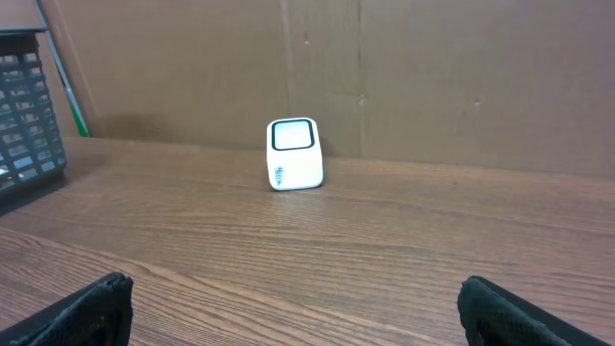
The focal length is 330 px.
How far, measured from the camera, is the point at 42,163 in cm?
57.1

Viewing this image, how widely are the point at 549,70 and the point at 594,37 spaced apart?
0.196ft

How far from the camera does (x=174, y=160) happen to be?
0.710 metres

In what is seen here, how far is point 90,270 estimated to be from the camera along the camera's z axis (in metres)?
0.394

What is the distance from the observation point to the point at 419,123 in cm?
58.1

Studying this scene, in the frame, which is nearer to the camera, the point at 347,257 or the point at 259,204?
the point at 347,257

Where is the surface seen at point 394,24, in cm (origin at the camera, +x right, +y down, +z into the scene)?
(14.1, -24.2, 52.9)

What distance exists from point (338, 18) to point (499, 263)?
443mm

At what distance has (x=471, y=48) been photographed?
504 millimetres

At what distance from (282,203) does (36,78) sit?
46.7 centimetres

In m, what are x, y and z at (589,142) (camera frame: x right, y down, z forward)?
(0.429, -0.047, 0.497)

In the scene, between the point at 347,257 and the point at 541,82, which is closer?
the point at 347,257

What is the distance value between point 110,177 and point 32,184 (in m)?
0.121

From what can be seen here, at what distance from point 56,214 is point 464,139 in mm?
693

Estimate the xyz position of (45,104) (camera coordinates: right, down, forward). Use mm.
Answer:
(-458, -121, 560)

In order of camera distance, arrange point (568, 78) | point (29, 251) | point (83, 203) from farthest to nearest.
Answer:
point (83, 203) > point (568, 78) > point (29, 251)

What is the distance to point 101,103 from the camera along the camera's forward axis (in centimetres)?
90.0

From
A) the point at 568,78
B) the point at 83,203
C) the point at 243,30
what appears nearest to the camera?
the point at 568,78

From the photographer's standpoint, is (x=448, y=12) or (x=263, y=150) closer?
(x=448, y=12)

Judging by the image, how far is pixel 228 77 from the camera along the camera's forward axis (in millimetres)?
691

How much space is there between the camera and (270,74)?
649 millimetres

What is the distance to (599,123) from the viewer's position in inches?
18.98

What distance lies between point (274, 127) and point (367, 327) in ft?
1.241
